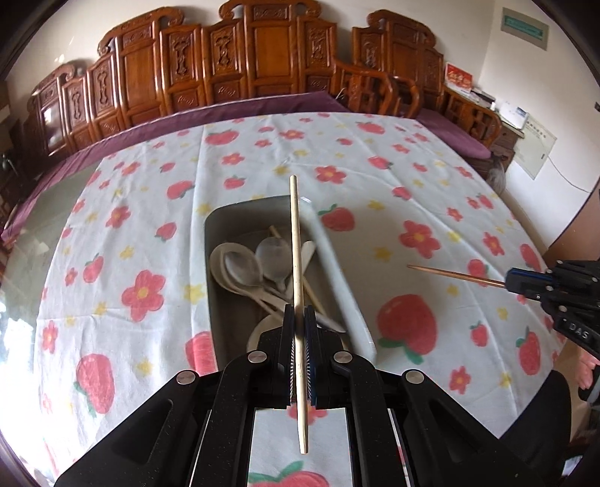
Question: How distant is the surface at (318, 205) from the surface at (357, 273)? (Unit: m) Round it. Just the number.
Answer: 0.12

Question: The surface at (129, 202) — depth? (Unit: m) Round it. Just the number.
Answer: 0.33

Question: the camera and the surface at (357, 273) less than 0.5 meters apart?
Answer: yep

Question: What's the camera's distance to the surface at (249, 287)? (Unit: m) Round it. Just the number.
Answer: 0.22

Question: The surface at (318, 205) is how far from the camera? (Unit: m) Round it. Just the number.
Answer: 0.33

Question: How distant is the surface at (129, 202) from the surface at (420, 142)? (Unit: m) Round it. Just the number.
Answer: 0.70

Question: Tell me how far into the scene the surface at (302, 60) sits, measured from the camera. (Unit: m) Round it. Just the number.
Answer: 0.87

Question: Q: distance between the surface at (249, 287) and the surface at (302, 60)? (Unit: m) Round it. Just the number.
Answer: 1.22

